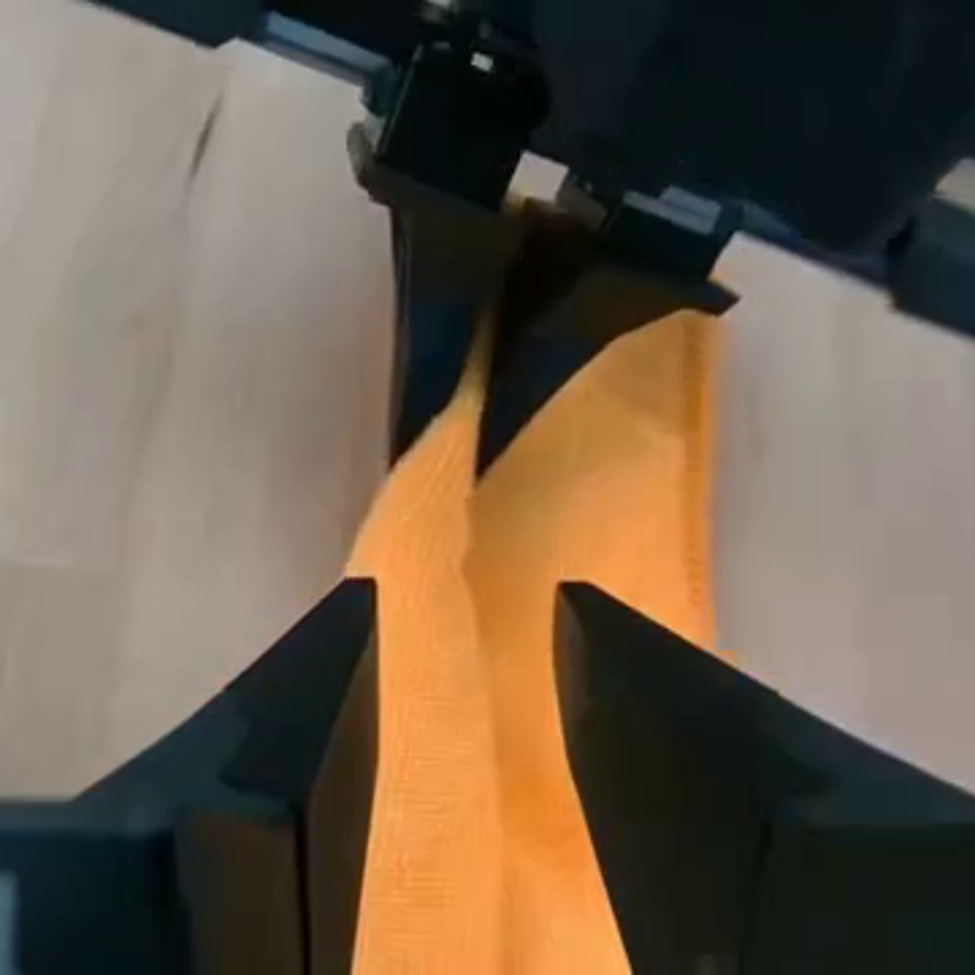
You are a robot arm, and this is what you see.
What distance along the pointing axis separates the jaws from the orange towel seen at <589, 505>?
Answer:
11.2 cm
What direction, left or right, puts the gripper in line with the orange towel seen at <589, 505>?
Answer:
right
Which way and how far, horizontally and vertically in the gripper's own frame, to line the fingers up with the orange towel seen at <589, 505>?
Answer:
right: 4.6 cm, then down: 2.9 cm
